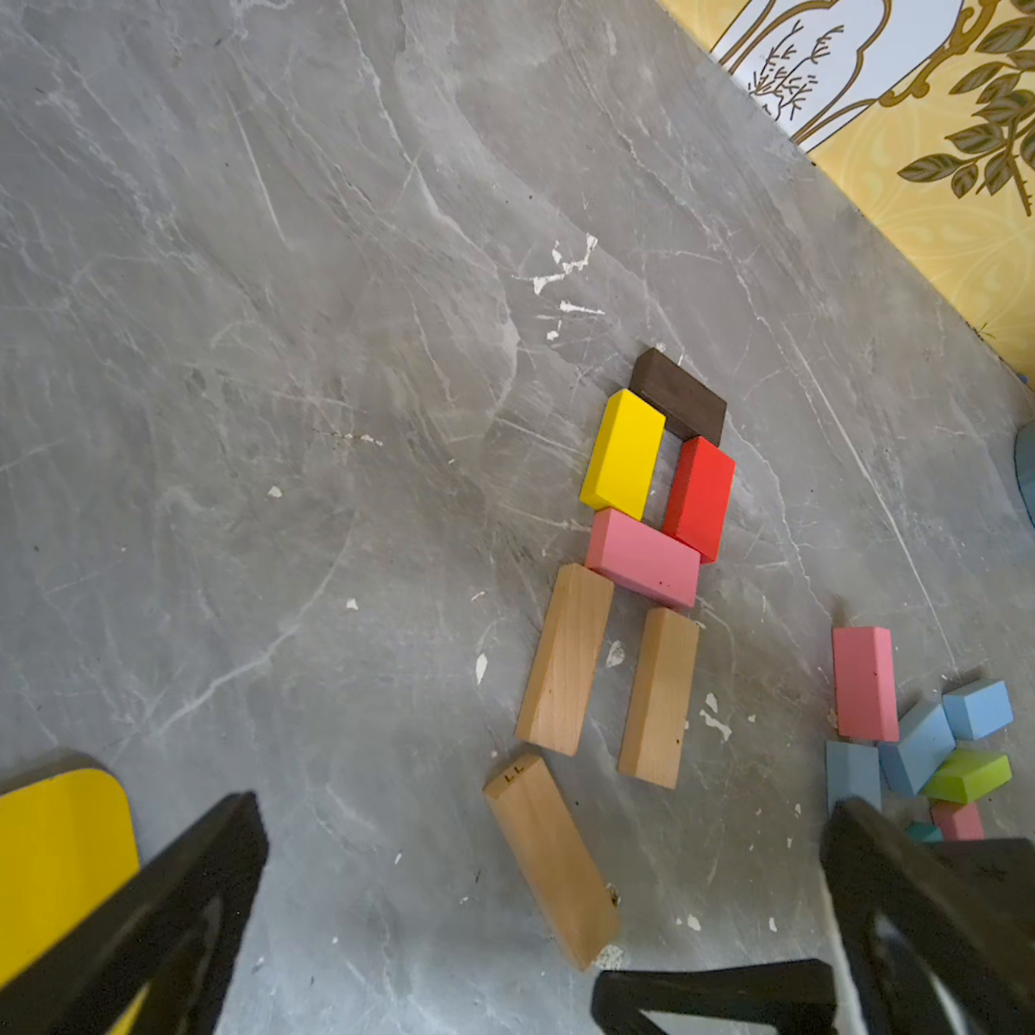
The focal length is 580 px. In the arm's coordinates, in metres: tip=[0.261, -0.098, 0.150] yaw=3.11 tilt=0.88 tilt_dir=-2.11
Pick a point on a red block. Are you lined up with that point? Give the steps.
Red block: pixel (699, 496)
Where the gripper would land if lowered vertically: (340, 742)
Gap right in the picture: about 0.178 m
Gap up in the picture: about 0.110 m
Picture right, in the arm's axes = (cos(yaw), sin(yaw)) = (cos(3.11), sin(3.11)) = (-1.000, 0.032)
Picture up, in the arm's axes = (-sin(yaw), cos(yaw)) = (-0.032, -1.000)
Move = gap right * picture right + gap up * picture up = 0.178 * (-1.000, 0.032) + 0.110 * (-0.032, -1.000) = (-0.182, -0.104) m
New position = tip + move = (0.261, -0.098) + (-0.182, -0.104) = (0.079, -0.202) m
Distance to move = sqrt((-0.182)^2 + (-0.104)^2) = 0.210 m
Lined up (within 0.02 m)? 0.210 >= 0.02, so no
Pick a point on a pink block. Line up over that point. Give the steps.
Pink block: pixel (642, 556)
Where the gripper would land if lowered vertically: (340, 742)
Gap right in the picture: about 0.136 m
Gap up in the picture: about 0.074 m
Picture right, in the arm's axes = (cos(yaw), sin(yaw)) = (cos(3.11), sin(3.11)) = (-1.000, 0.032)
Picture up, in the arm's axes = (-sin(yaw), cos(yaw)) = (-0.032, -1.000)
Move = gap right * picture right + gap up * picture up = 0.136 * (-1.000, 0.032) + 0.074 * (-0.032, -1.000) = (-0.138, -0.070) m
New position = tip + move = (0.261, -0.098) + (-0.138, -0.070) = (0.123, -0.168) m
Distance to move = sqrt((-0.138)^2 + (-0.070)^2) = 0.155 m
Lined up to begin with (within 0.02 m)? 0.155 >= 0.02, so no
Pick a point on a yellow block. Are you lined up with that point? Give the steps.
Yellow block: pixel (624, 452)
Where the gripper would land if lowered vertically: (340, 742)
Gap right in the picture: about 0.126 m
Gap up in the picture: about 0.124 m
Picture right, in the arm's axes = (cos(yaw), sin(yaw)) = (cos(3.11), sin(3.11)) = (-1.000, 0.032)
Picture up, in the arm's axes = (-sin(yaw), cos(yaw)) = (-0.032, -1.000)
Move = gap right * picture right + gap up * picture up = 0.126 * (-1.000, 0.032) + 0.124 * (-0.032, -1.000) = (-0.130, -0.120) m
New position = tip + move = (0.261, -0.098) + (-0.130, -0.120) = (0.131, -0.218) m
Distance to move = sqrt((-0.130)^2 + (-0.120)^2) = 0.177 m
Lined up (within 0.02 m)? 0.177 >= 0.02, so no
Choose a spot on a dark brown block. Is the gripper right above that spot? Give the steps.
Dark brown block: pixel (676, 394)
Where the gripper would land if lowered vertically: (340, 742)
Gap right in the picture: about 0.165 m
Gap up in the picture: about 0.163 m
Picture right, in the arm's axes = (cos(yaw), sin(yaw)) = (cos(3.11), sin(3.11)) = (-1.000, 0.032)
Picture up, in the arm's axes = (-sin(yaw), cos(yaw)) = (-0.032, -1.000)
Move = gap right * picture right + gap up * picture up = 0.165 * (-1.000, 0.032) + 0.163 * (-0.032, -1.000) = (-0.170, -0.158) m
New position = tip + move = (0.261, -0.098) + (-0.170, -0.158) = (0.091, -0.256) m
Distance to move = sqrt((-0.170)^2 + (-0.158)^2) = 0.232 m
Lined up (within 0.02 m)? 0.232 >= 0.02, so no
